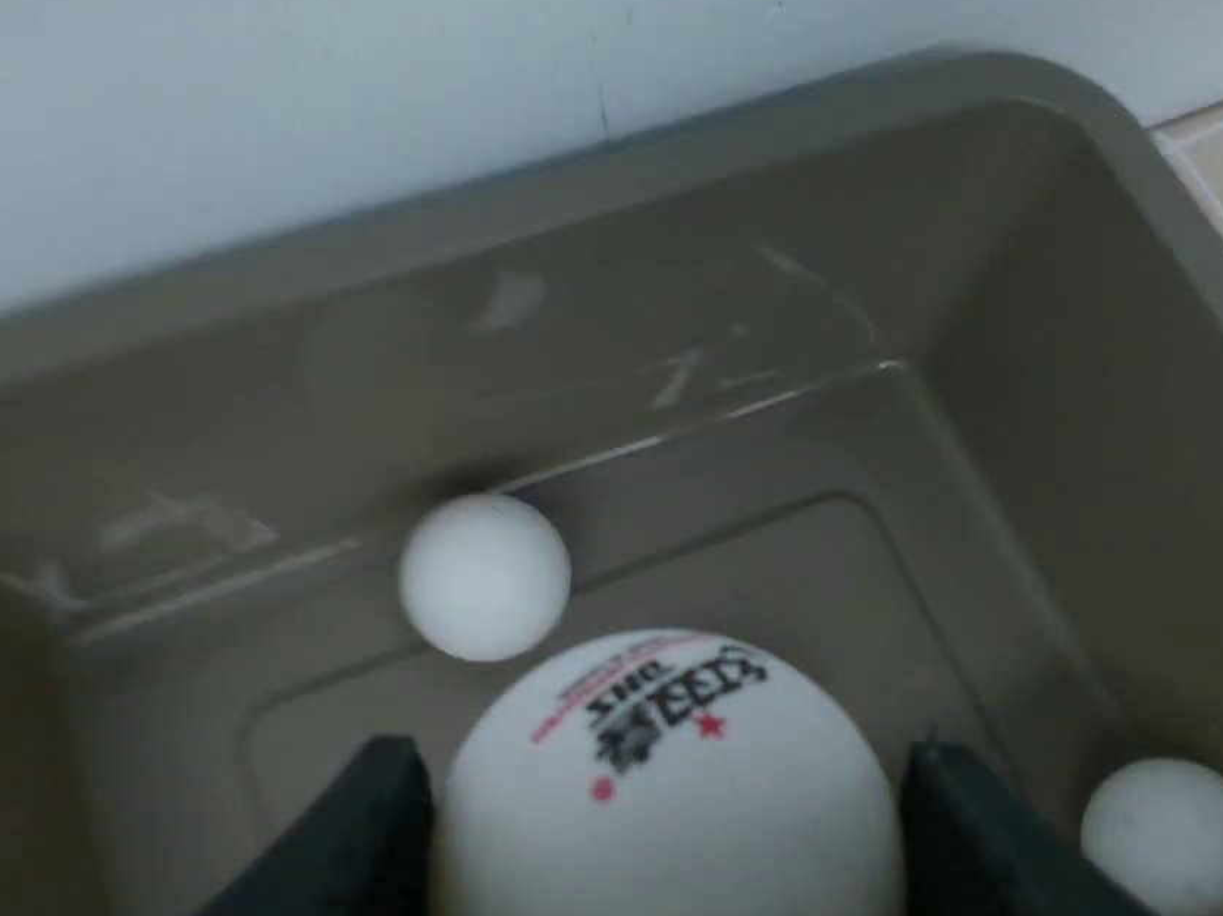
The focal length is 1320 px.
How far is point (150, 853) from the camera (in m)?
0.284
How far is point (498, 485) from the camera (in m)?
0.336
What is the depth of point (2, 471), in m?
0.259
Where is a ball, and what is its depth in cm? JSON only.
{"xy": [668, 885], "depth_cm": 9.5}
